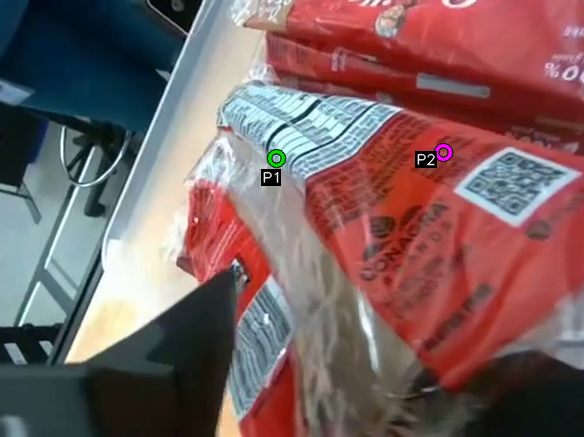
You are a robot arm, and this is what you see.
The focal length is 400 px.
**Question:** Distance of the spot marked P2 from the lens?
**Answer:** 98 millimetres

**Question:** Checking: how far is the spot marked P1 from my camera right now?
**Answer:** 125 millimetres

